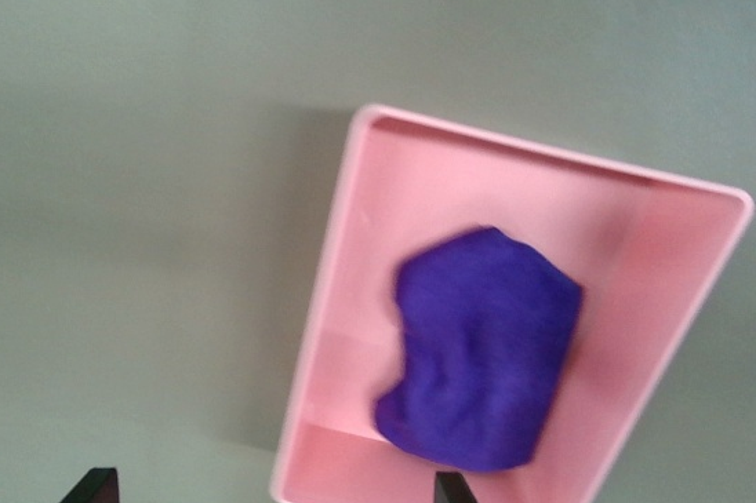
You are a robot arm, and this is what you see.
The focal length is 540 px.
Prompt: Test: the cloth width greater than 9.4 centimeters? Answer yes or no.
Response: Yes

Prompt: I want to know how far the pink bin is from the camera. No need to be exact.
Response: It's about 48 centimeters away.

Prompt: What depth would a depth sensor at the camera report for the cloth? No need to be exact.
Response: Maybe 46 centimeters.

